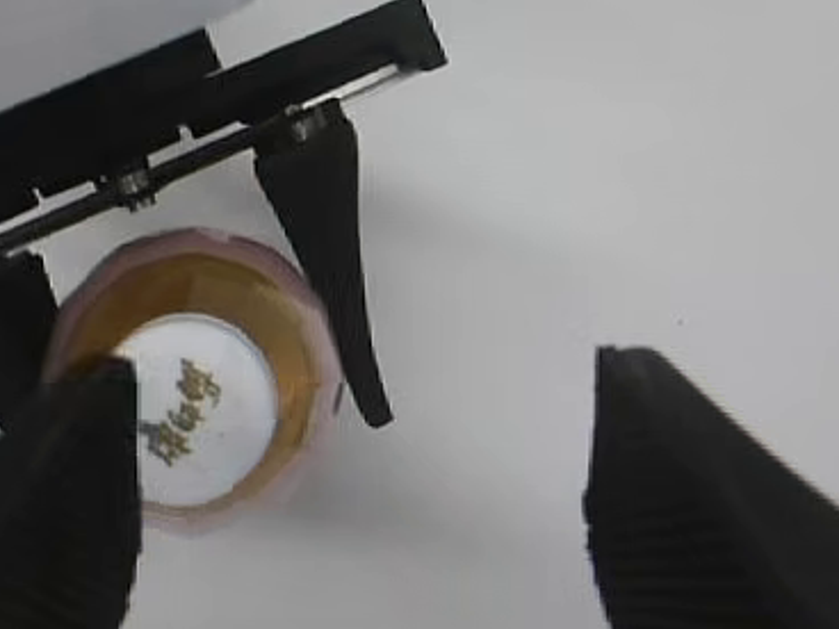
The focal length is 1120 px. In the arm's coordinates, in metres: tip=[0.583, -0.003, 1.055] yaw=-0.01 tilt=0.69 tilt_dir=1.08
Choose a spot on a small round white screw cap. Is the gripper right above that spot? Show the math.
Small round white screw cap: at (197, 415)
Spot straight below the gripper: (232, 421)
Offset right in the picture ≈ -0.005 m
Offset up in the picture ≈ 0.001 m
Picture right, in the arm's axes = (cos(yaw), sin(yaw)) = (cos(-0.01), sin(-0.01)) = (1.000, -0.010)
Picture up, in the arm's axes = (-sin(yaw), cos(yaw)) = (0.010, 1.000)
Move = offset right × picture right + offset up × picture up = -0.005 × (1.000, -0.010) + 0.001 × (0.010, 1.000) = (-0.005, 0.001) m
New position = tip + move = (0.583, -0.003) + (-0.005, 0.001) = (0.578, -0.002) m
Distance to move = √((-0.005)² + 0.001²) = 0.005 m
Lined up (within 0.02 m)? 0.005 < 0.02, so yes
